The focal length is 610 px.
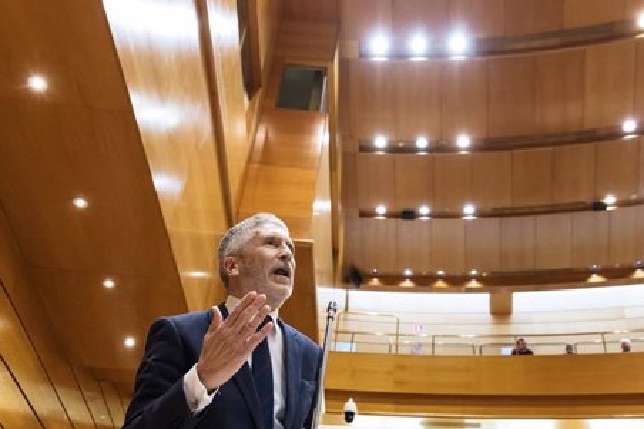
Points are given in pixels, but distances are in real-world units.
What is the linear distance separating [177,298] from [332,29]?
554cm

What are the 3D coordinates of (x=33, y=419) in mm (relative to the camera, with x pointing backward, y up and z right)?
(-3946, -1283, -1793)

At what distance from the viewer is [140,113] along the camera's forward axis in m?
3.10

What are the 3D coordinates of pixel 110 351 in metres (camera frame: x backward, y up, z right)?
(-4.48, -0.98, -1.50)

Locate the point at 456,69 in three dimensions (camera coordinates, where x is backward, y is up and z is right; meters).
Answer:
(-9.03, 2.17, 2.02)

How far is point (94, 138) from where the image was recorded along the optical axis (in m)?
3.15

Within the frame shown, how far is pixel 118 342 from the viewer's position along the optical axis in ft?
14.6

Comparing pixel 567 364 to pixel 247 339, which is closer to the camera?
pixel 247 339

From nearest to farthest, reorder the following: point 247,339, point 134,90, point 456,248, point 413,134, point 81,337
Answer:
1. point 247,339
2. point 134,90
3. point 81,337
4. point 413,134
5. point 456,248

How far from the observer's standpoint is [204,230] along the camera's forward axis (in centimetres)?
453

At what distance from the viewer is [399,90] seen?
9423 mm

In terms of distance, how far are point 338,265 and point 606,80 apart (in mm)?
5386

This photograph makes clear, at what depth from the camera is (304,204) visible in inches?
252

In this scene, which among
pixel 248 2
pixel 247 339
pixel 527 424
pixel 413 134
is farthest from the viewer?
pixel 413 134

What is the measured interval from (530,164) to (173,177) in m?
8.01

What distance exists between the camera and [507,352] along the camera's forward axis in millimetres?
11149

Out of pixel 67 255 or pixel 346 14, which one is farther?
pixel 346 14

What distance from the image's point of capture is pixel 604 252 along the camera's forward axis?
11342 millimetres

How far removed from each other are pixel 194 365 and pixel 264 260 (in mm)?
378

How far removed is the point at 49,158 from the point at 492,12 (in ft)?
22.2

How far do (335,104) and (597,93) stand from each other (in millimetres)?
4055

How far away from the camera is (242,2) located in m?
6.40

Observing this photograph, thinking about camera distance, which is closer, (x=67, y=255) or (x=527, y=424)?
(x=67, y=255)
